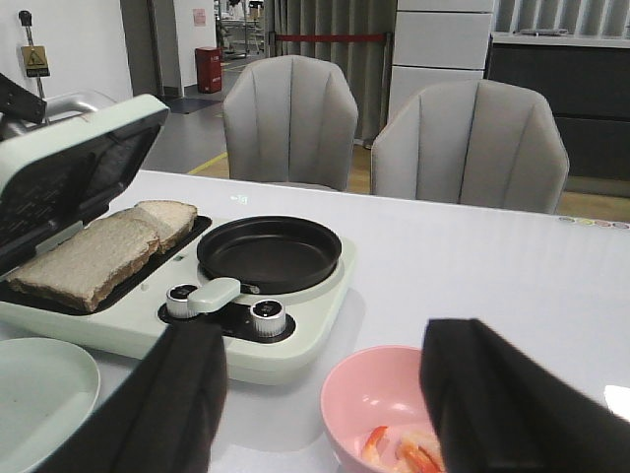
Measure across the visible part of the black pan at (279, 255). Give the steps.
Real size ≈ 15.7 cm
Edges: (198, 255), (340, 255)
Apparent size = 340 - 198 = 142 px
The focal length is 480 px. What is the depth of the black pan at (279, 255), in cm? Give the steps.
Depth = focal length × real size / apparent size = 480 × 15.7 / 142 = 53.1 cm
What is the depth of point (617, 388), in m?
0.47
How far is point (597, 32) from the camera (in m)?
3.31
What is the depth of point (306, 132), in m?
1.81
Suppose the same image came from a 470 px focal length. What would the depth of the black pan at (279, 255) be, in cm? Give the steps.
Depth = focal length × real size / apparent size = 470 × 15.7 / 142 = 52.0 cm
